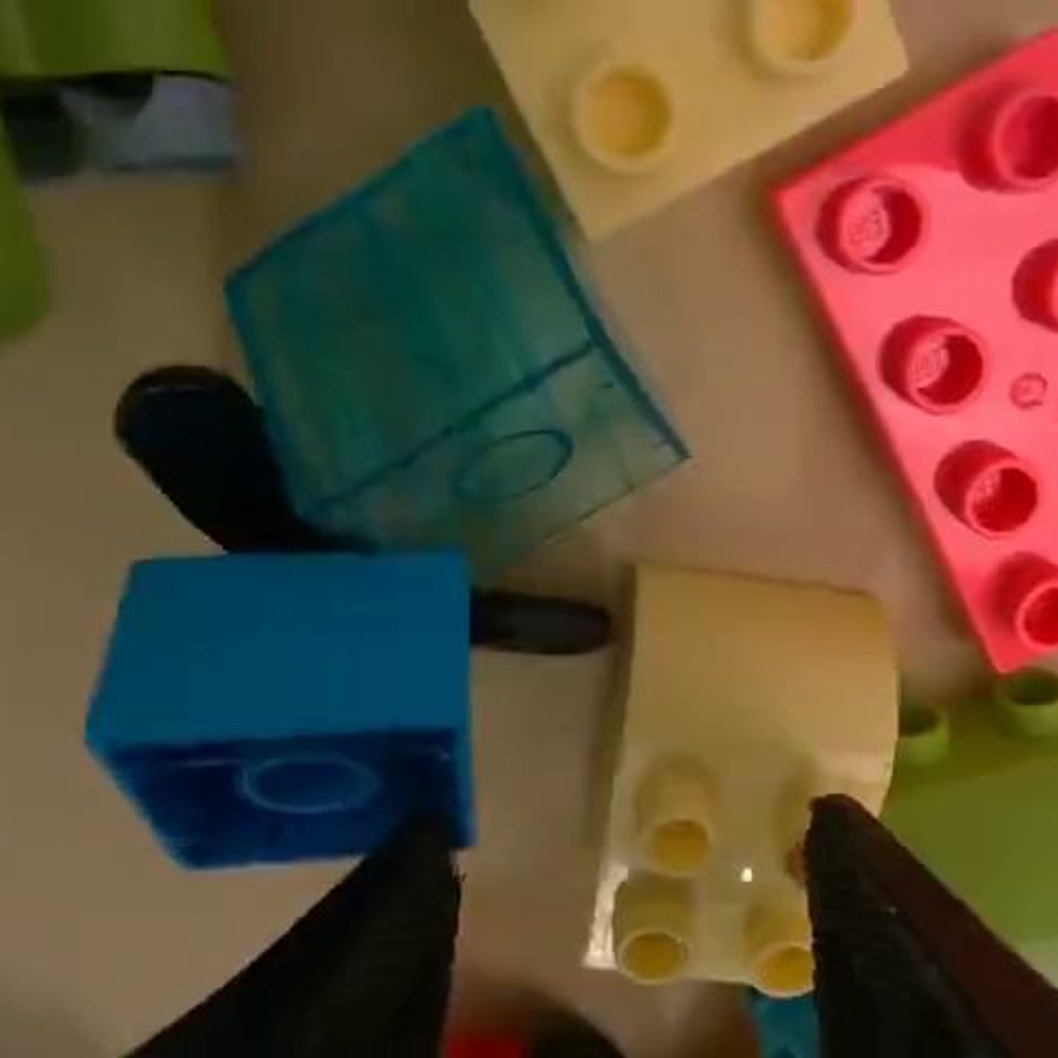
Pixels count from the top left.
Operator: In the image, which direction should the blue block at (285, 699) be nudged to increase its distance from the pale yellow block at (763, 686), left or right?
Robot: left
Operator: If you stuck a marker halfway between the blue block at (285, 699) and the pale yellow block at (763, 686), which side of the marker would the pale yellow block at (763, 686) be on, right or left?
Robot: right
